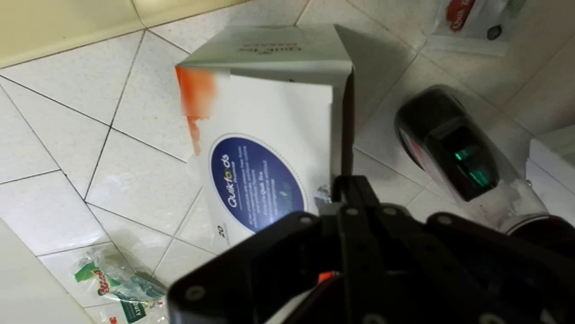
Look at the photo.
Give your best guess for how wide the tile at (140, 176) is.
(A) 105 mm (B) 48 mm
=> A
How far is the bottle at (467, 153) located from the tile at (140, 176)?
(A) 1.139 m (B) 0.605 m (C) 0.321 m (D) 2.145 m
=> C
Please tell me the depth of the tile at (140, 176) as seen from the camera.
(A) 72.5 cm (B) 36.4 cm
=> B
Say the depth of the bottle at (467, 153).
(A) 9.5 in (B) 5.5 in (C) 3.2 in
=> A
